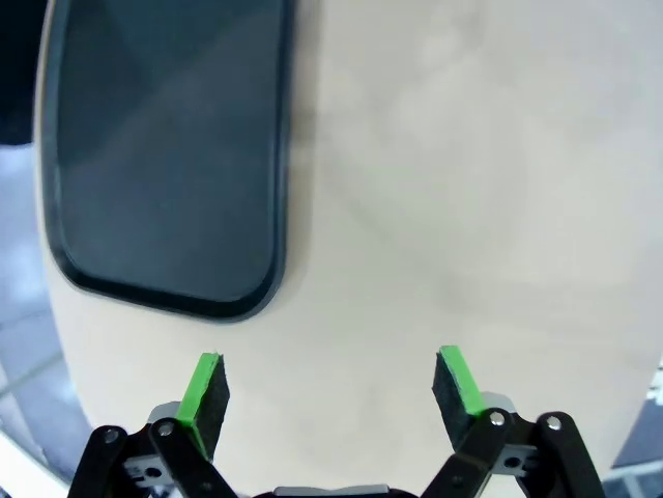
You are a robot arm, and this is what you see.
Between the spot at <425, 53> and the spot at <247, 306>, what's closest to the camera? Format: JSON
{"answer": "spot at <425, 53>"}
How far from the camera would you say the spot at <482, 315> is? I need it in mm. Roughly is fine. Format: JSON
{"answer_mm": 227}
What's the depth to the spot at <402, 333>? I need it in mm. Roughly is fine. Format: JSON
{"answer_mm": 245}
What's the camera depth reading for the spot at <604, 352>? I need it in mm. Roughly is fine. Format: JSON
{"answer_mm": 207}
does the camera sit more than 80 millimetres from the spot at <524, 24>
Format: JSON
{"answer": true}
